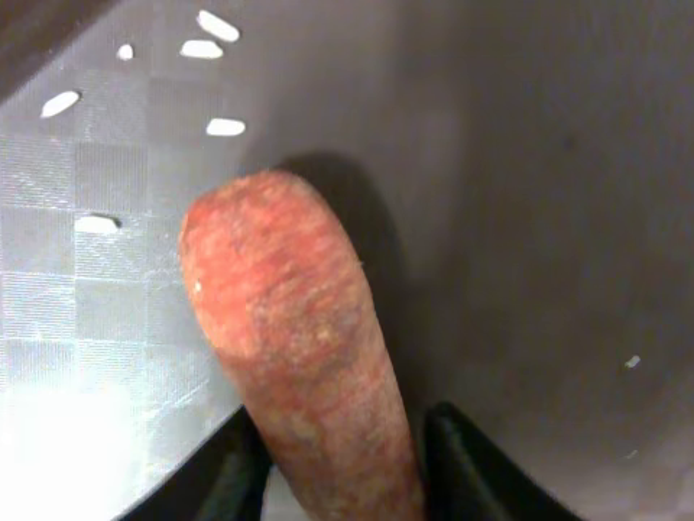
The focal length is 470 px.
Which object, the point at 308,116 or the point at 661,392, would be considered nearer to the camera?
the point at 308,116

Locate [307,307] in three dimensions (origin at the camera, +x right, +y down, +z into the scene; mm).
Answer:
(-6, 7, 66)

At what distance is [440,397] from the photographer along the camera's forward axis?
0.325ft

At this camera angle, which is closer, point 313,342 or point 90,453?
point 313,342

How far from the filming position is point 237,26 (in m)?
0.081

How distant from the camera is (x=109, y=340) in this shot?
8.9cm

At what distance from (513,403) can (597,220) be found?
0.042 meters

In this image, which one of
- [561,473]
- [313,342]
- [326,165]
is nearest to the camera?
[313,342]

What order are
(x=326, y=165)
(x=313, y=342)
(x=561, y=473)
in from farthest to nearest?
(x=561, y=473) > (x=326, y=165) > (x=313, y=342)

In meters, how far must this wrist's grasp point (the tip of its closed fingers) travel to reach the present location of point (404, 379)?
0.017

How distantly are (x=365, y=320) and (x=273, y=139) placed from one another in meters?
0.038

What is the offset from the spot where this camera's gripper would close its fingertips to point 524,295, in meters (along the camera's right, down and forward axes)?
(0.039, -0.027, 0.002)

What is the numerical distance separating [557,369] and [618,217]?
34 mm

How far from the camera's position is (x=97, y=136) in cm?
8.1

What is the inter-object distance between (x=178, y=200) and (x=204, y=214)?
21mm

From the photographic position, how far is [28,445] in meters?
0.091

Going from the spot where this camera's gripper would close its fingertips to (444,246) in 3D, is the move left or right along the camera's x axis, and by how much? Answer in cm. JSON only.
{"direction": "right", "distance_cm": 2.1}

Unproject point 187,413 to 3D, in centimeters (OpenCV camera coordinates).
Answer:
(-3.2, 3.1, 9.3)

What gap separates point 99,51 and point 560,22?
0.083 m

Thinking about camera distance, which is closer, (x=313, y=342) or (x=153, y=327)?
(x=313, y=342)

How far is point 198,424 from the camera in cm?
9.4

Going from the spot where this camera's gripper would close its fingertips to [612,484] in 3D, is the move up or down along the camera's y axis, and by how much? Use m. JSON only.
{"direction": "down", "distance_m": 0.019}

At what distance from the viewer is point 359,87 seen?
0.085 meters

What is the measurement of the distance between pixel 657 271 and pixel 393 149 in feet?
0.207

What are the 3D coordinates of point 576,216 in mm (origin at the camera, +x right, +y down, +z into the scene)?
(47, -9, 96)

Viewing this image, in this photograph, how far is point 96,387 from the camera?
0.090m

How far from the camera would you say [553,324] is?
0.327 feet
